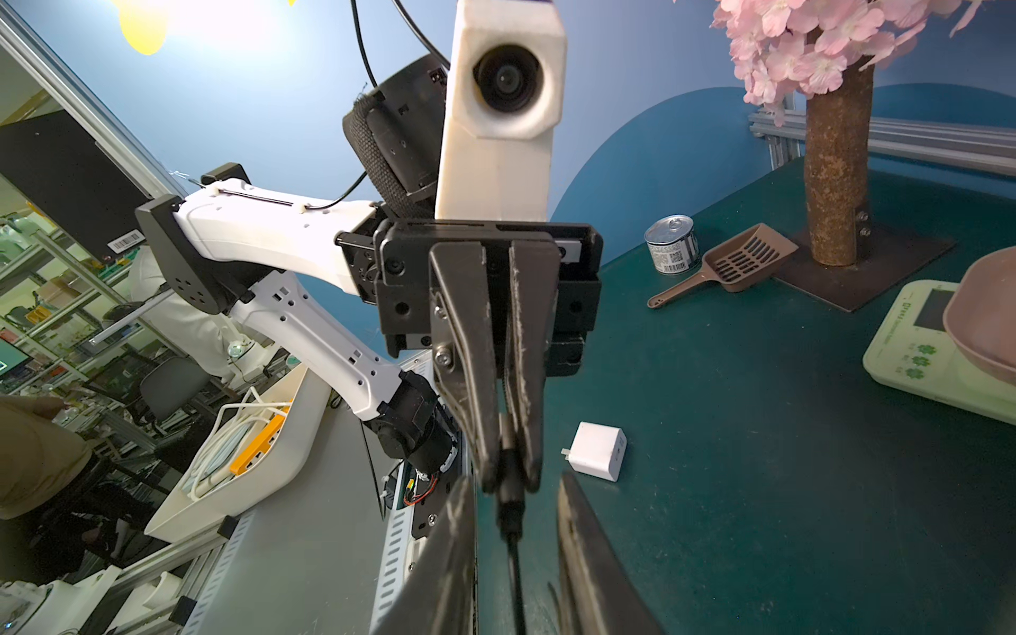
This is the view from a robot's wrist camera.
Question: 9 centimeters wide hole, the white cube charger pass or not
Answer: yep

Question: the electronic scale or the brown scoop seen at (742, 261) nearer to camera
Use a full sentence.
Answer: Of the electronic scale and the brown scoop seen at (742, 261), the shallower in depth is the electronic scale.

